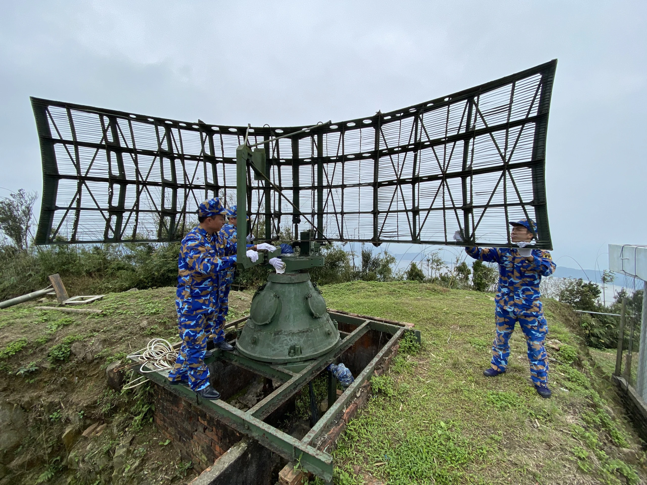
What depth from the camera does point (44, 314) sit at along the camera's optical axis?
616 centimetres

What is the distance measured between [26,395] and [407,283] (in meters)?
10.3

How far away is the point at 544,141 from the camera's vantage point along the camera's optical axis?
3596 millimetres

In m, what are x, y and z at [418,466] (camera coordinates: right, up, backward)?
(0.83, -1.94, -2.33)

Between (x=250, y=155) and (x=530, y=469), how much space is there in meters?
4.35

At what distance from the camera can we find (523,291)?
3.44 m

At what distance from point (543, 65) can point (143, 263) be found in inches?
511

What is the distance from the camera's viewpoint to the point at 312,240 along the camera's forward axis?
4969 mm

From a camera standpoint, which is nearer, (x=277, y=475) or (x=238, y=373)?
(x=277, y=475)

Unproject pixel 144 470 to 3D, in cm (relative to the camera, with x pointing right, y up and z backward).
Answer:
(-231, -295, -347)

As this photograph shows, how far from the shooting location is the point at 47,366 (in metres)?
4.55

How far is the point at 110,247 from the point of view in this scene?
11148mm

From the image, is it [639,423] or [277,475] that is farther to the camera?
[639,423]

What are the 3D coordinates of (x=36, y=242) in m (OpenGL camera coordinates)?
(-4.69, 0.01, -4.39)

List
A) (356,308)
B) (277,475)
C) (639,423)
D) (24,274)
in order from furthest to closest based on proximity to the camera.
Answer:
(24,274)
(356,308)
(639,423)
(277,475)

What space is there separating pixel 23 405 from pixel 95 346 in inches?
45.1

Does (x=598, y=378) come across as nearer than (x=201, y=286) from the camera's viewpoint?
No

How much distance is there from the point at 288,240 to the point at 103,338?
12.7ft

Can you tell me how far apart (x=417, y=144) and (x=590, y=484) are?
4.56 meters

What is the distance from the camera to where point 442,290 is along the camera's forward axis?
31.0 feet

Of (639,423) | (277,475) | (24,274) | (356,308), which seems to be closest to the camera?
(277,475)

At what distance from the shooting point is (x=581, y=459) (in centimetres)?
245

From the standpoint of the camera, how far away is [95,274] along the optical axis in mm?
10305
